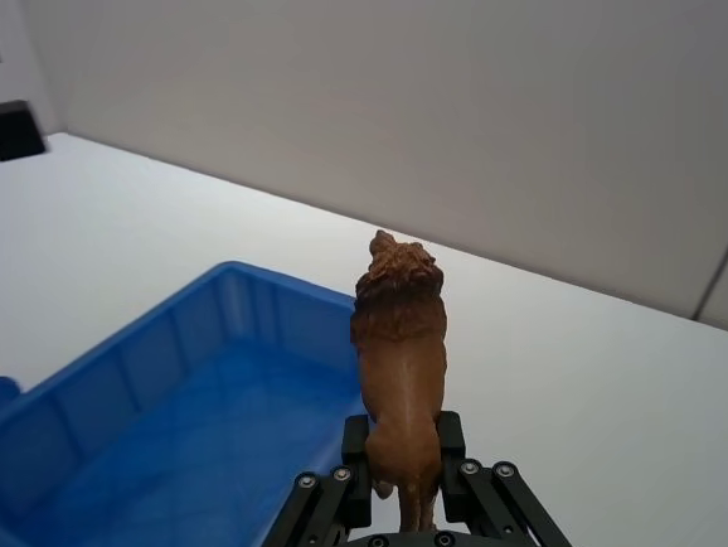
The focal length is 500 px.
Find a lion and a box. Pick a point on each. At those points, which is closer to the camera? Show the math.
Lion: pixel (399, 342), depth ~ 16.2 cm
Box: pixel (153, 366), depth ~ 35.0 cm
Comparison: 16.2 < 35.0
Closer to the camera: lion
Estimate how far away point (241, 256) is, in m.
0.54
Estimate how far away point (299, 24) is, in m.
0.54
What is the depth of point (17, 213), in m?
0.58
